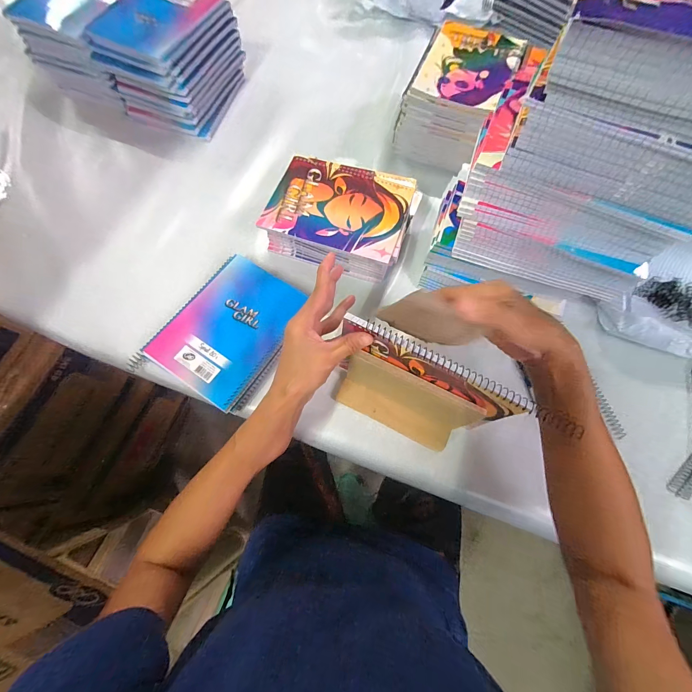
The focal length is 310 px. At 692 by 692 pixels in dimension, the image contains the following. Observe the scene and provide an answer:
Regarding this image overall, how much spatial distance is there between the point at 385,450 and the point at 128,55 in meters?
0.77

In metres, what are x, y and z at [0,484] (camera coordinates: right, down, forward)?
(-0.642, 0.259, 0.566)

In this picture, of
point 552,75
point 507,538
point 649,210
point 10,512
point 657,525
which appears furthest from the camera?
point 507,538

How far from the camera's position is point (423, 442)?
418 mm

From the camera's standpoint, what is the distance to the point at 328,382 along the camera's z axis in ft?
1.48

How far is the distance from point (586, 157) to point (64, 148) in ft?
2.73

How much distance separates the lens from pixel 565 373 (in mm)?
284

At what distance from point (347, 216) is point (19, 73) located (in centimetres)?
78.7

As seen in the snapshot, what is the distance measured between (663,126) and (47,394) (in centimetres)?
92.0

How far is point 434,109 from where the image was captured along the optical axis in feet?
1.74

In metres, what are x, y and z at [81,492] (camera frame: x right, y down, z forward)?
(-0.681, 0.380, 0.785)

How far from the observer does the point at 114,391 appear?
0.77 meters

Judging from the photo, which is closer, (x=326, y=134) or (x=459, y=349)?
(x=459, y=349)

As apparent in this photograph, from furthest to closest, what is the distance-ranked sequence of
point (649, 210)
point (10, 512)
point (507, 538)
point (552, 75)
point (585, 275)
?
point (507, 538)
point (10, 512)
point (585, 275)
point (649, 210)
point (552, 75)

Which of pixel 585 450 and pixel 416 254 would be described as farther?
pixel 416 254

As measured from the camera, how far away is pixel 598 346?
49.5 centimetres

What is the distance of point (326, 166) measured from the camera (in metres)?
0.49

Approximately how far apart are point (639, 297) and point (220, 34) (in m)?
0.87

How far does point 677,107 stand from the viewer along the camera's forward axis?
0.700ft

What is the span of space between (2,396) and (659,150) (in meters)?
0.91

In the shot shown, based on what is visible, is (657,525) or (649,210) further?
(657,525)

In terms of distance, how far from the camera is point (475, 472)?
405mm

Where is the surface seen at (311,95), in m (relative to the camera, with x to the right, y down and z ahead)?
(-0.071, -0.520, 0.666)
